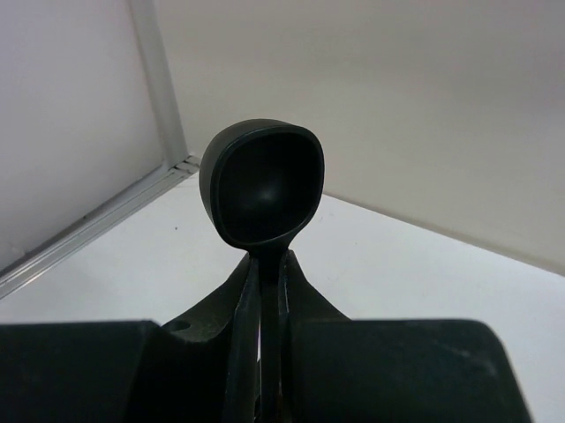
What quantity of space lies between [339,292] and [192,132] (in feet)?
1.60

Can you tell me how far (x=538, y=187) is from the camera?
44.7 centimetres

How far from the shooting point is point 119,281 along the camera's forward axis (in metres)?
0.50

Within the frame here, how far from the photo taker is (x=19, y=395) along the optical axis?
0.03 metres

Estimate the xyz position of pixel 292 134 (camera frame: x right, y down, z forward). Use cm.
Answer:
(0.3, -2.8, 12.2)

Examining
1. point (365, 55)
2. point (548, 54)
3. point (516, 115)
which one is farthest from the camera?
point (365, 55)

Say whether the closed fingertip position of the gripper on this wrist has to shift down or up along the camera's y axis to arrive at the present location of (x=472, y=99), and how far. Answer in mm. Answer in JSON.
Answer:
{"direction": "up", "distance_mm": 163}

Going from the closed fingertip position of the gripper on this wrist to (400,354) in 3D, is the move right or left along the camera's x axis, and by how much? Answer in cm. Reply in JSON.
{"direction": "right", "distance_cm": 1.6}

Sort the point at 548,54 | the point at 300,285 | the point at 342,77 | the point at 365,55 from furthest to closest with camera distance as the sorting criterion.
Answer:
the point at 342,77 > the point at 365,55 > the point at 548,54 > the point at 300,285

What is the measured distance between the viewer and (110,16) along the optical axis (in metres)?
0.60

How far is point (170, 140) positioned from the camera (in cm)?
80.4

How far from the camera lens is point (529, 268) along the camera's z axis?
1.629 ft

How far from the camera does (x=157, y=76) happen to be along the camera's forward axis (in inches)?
27.99

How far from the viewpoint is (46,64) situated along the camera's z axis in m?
0.54

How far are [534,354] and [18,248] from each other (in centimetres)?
78.2

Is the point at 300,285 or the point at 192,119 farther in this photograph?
the point at 192,119

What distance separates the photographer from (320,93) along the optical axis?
21.27 inches

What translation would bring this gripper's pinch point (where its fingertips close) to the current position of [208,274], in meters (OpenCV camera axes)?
(-0.103, 0.068, 0.353)

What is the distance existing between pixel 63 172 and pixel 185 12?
356 mm

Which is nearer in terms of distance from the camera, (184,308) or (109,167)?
(184,308)

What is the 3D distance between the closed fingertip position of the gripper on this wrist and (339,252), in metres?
0.40

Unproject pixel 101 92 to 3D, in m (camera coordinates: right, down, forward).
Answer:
(-0.337, -0.225, 0.635)

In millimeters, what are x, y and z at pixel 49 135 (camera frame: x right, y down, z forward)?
(-396, -133, 584)

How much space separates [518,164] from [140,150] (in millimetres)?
696

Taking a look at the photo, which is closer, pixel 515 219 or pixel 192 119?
pixel 515 219

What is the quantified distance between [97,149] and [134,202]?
127 millimetres

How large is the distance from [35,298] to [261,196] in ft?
1.61
